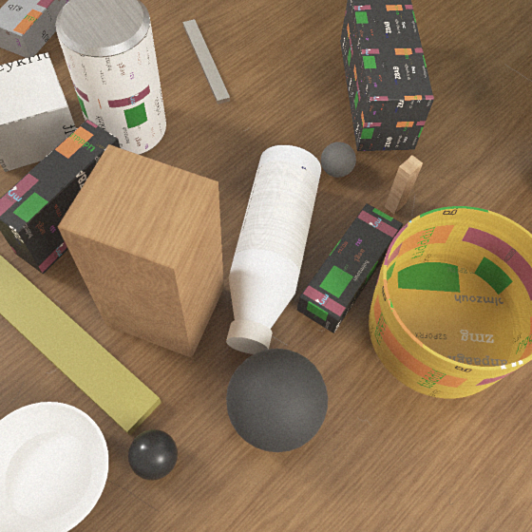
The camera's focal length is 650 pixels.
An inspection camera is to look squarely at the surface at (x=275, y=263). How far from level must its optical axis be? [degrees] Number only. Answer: 73
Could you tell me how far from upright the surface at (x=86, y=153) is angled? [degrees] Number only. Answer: 90
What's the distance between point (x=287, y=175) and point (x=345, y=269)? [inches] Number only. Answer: 3.3
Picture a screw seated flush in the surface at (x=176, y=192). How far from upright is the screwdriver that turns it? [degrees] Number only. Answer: 0
